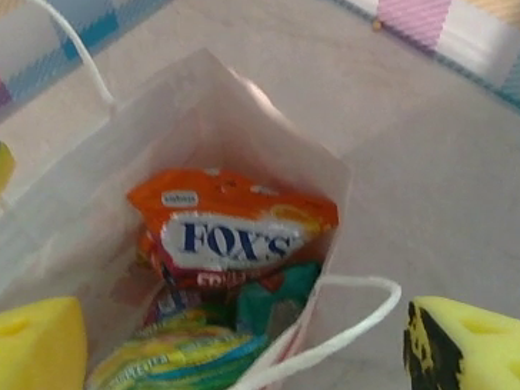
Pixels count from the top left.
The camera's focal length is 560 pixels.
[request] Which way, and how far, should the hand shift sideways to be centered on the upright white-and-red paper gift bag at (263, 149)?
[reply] For the upright white-and-red paper gift bag at (263, 149): 1.6 centimeters right.
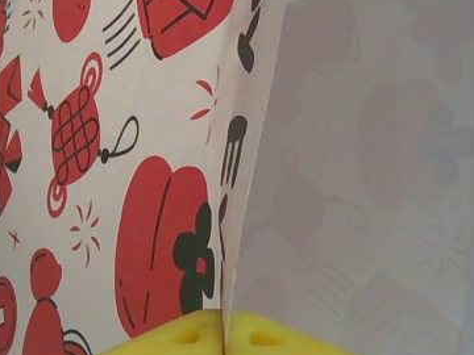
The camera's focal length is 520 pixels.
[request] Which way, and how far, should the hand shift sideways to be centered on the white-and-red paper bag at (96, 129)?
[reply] For the white-and-red paper bag at (96, 129): 3.8 centimeters left.
